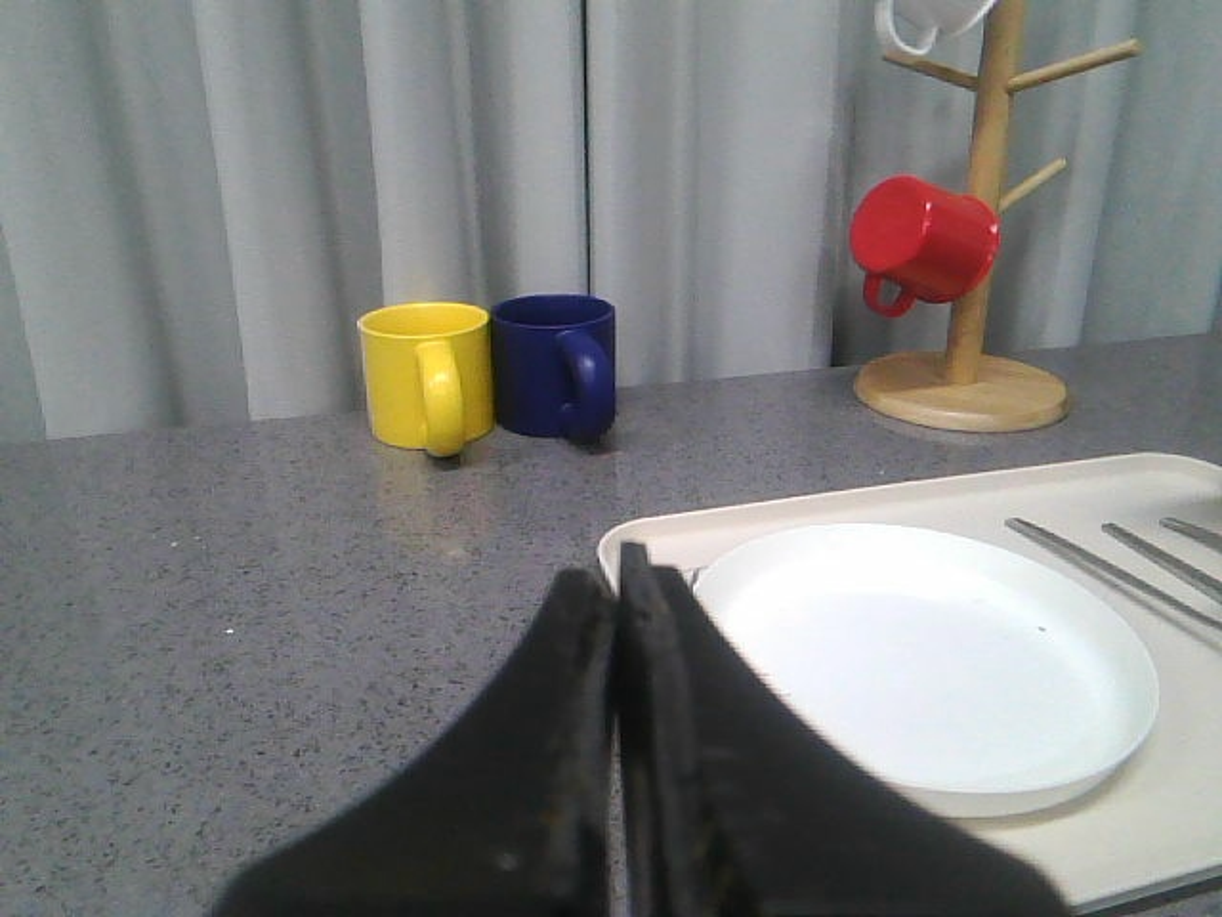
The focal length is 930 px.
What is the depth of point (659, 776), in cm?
8.4
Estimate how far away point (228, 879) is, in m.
0.31
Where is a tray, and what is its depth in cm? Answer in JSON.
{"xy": [1142, 835], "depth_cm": 31.7}
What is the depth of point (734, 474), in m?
0.59
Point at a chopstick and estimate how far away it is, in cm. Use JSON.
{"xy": [1104, 572], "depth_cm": 47.1}
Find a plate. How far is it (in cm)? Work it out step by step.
Position in the image: (982, 682)
Edges: (756, 539), (1113, 767)
Size in the image = √((1113 − 756)² + (767 − 539)²) = 424 px
Physical size ≈ 18.0 cm
Depth = focal length × physical size ÷ size in the image = 930 × 18.0 ÷ 424 = 39.5 cm
